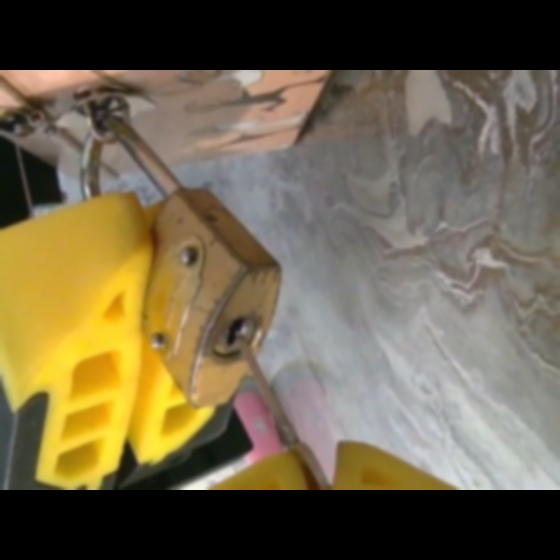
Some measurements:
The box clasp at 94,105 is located 9.2cm from the end effector's fingertips.
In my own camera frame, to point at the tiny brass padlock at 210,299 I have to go up.
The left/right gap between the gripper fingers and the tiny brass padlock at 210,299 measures 1.7cm to the left.
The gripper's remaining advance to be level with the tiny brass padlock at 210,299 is 2.0cm.
